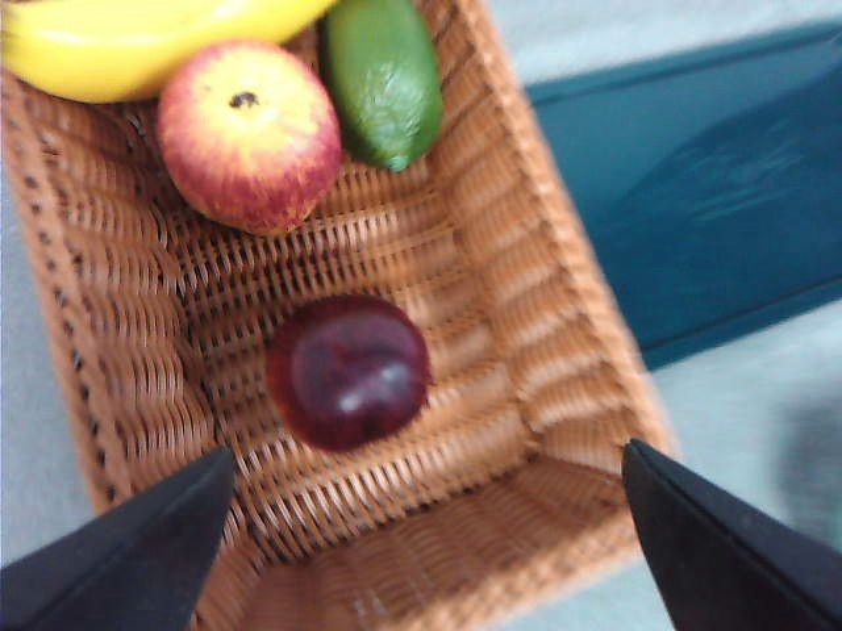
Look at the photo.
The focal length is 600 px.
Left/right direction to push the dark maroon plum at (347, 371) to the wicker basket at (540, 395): right.
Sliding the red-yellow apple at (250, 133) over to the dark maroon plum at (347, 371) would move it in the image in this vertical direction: down.
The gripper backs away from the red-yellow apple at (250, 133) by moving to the right.
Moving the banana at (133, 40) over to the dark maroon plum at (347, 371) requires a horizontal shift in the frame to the right.
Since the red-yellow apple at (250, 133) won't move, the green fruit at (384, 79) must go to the left in the image to meet it.
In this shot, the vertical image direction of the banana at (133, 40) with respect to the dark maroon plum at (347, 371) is up.
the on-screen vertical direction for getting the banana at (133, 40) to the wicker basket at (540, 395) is down
